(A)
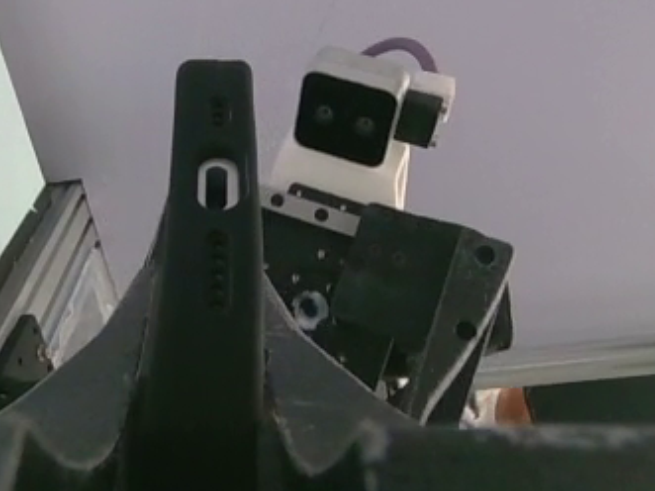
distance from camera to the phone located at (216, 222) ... 4.1 inches
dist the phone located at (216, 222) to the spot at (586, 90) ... 28.7 inches
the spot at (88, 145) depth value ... 30.4 inches
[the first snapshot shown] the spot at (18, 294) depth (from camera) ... 24.1 inches
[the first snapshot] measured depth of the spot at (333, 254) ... 13.4 inches
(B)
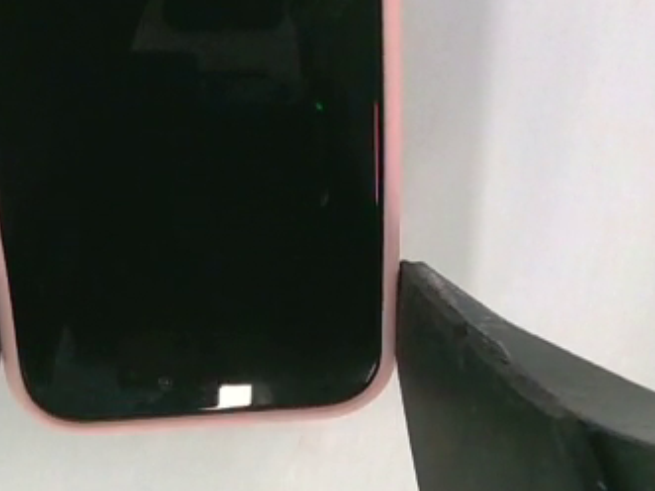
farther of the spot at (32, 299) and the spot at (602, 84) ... The spot at (602, 84)
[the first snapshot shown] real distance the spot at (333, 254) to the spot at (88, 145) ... 20.1 inches
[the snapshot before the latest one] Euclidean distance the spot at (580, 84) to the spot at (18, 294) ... 21.7 inches
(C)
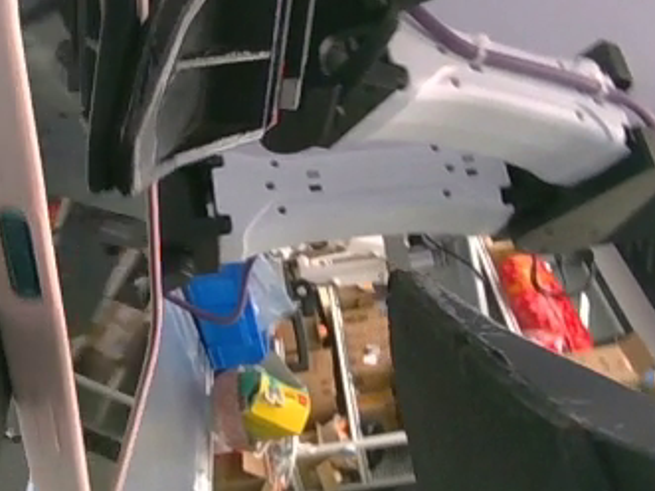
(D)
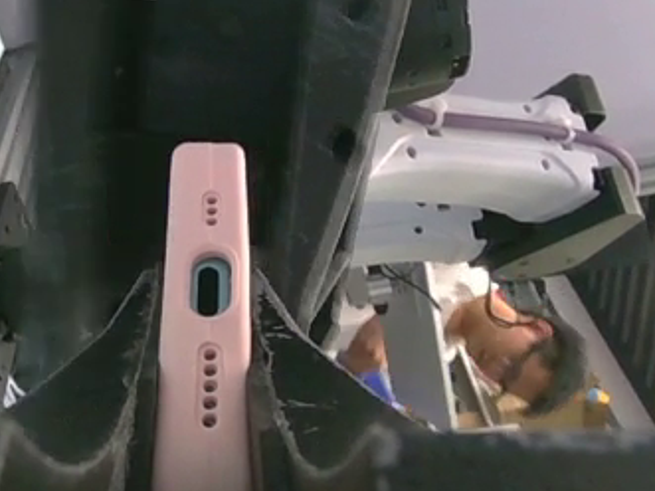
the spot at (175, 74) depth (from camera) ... 7.2 inches
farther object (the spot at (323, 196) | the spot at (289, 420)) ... The spot at (323, 196)
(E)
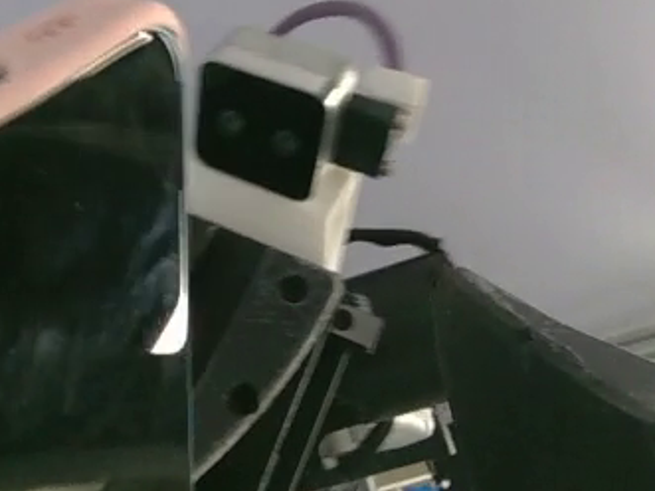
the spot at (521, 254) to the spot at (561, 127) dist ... 5.7 inches
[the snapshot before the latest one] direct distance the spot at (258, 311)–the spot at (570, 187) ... 14.2 inches
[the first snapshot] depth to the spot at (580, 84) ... 30.1 inches
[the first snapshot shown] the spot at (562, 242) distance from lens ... 33.8 inches
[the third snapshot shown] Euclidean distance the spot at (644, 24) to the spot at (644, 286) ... 181.7 inches
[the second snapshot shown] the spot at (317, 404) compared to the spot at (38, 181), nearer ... The spot at (38, 181)
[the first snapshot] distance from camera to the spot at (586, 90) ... 30.3 inches
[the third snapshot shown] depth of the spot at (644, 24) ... 32.6 inches
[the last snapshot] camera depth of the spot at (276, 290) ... 8.4 inches
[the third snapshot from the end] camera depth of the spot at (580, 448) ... 2.8 inches
